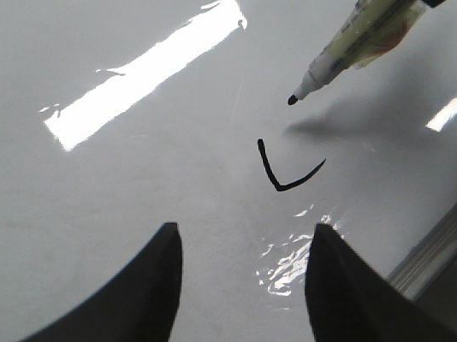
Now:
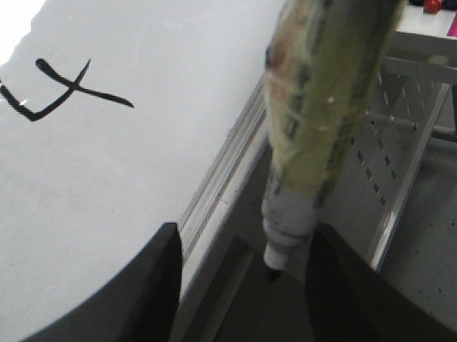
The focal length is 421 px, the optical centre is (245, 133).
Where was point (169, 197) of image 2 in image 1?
hidden
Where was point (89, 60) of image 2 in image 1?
[325, 159]
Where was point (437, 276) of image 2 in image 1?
out of view
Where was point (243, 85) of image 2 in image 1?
[432, 215]
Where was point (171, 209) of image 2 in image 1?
hidden
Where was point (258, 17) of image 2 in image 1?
[455, 166]
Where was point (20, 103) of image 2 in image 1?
[274, 175]
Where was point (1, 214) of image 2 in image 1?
[241, 250]
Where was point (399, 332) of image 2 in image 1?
on the gripper
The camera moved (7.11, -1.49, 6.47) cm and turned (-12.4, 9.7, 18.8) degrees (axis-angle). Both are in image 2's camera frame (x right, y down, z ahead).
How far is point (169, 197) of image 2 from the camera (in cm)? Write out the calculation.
Same point in image 1: hidden, so can't triangulate
Depth by eye ~ 19.4 cm
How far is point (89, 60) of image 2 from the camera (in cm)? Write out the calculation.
Same point in image 1: (325, 159)
Lens distortion: small
Without the rotation = (325, 159) rotated by (12.4, -9.7, -18.8) degrees = (244, 53)
Shift in x = 244 - 89 = 155 px
Pixels from centre = 244 - 245 = -1 px
Depth = (focal length * move right - pixels from centre * move ahead) / shift = (421 * 7.11 - (-1) * 6.47) / 155 = (2993.31 - (-6.47)) / 155 = 2999.78 / 155 = 19.4 cm
